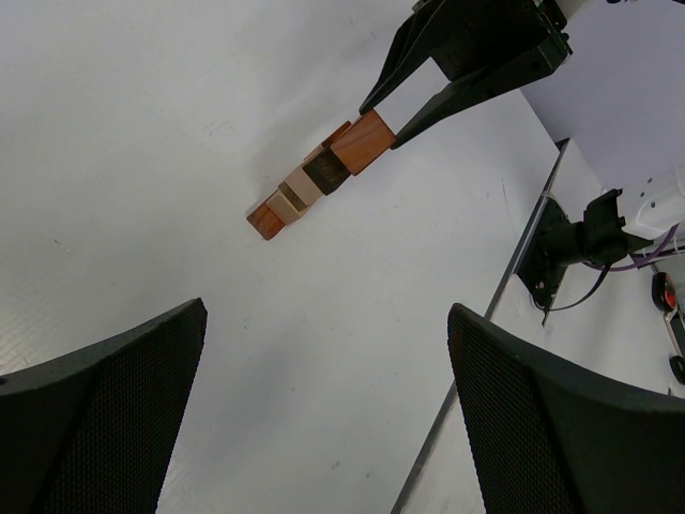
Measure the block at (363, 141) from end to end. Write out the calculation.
True span ≈ 4.1 cm
Edges: (341, 161), (384, 123)
Span in the image = √((384 − 341)² + (161 − 123)²) = 57 px
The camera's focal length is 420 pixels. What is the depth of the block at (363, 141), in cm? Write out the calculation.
Depth = focal length × true span / span in the image = 420 × 4.1 / 57 = 30.2 cm
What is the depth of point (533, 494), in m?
0.082
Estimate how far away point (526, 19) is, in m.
0.249
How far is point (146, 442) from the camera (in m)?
0.105
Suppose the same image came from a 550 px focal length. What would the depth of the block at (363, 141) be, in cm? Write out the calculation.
Depth = focal length × true span / span in the image = 550 × 4.1 / 57 = 39.6 cm
